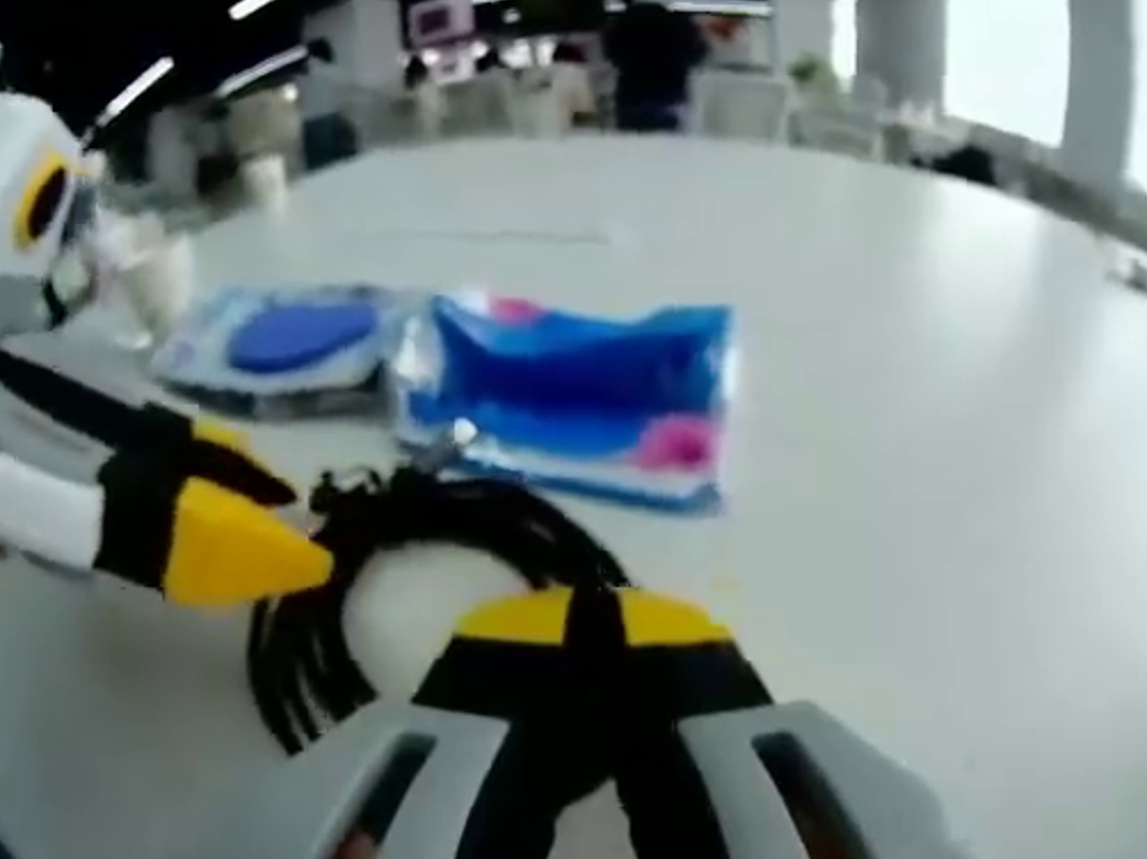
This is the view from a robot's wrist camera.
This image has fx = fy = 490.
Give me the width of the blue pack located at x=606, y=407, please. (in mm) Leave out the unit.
131
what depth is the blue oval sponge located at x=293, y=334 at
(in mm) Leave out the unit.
242
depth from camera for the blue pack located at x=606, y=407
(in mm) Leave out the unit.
193
